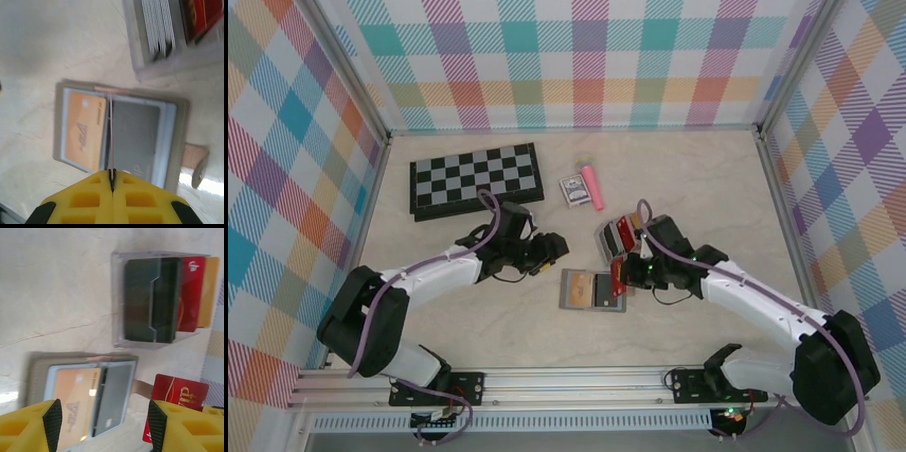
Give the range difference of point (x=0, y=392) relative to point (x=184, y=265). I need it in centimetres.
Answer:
-7.8 cm
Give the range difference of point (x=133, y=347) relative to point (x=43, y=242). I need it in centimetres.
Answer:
12.3 cm
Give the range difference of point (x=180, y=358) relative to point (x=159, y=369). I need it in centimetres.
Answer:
7.5 cm
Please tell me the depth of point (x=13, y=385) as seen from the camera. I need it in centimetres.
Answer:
13.9 cm
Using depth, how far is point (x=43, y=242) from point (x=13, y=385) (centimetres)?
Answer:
11.2 cm
